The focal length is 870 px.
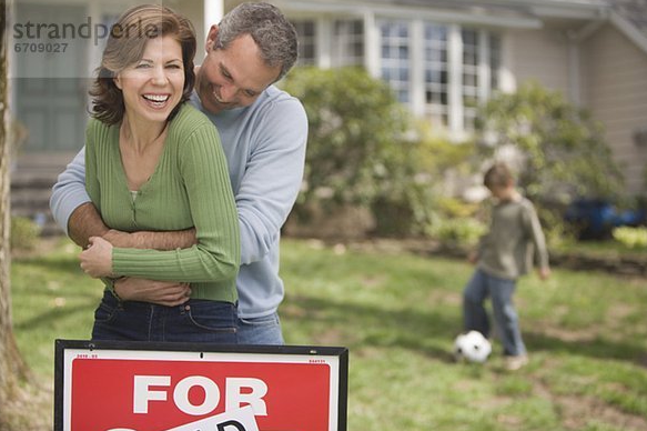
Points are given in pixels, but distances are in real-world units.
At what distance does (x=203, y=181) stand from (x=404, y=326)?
5566mm

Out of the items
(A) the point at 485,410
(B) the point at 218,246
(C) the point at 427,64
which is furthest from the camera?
(C) the point at 427,64

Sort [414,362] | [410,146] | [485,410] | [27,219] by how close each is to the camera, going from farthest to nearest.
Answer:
[410,146], [27,219], [414,362], [485,410]

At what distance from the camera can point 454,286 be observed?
9351 millimetres

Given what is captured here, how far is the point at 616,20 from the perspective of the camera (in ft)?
51.4

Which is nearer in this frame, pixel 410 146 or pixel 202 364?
pixel 202 364

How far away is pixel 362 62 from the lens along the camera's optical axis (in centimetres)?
1458

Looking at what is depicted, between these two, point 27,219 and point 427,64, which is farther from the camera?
point 427,64

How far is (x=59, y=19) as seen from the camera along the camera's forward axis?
2.68 metres

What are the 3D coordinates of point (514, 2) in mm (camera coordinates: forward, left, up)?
(15729, -3472, 3866)

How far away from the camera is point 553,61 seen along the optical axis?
16.4 m

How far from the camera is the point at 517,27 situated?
15.4 m

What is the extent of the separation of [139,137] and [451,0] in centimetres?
1394

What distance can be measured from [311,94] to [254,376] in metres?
10.0

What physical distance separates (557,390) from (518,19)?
1088 cm

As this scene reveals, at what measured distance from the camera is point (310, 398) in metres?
2.29

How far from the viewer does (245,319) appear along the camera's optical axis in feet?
8.32

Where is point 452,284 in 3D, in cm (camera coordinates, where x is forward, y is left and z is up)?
(938, -140, -75)

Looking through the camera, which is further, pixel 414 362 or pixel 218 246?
pixel 414 362

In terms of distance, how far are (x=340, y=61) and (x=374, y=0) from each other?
116cm

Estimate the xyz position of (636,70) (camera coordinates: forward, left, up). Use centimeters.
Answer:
(1529, -554, 256)

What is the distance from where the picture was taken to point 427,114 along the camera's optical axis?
15.1 m

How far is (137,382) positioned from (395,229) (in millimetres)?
10386
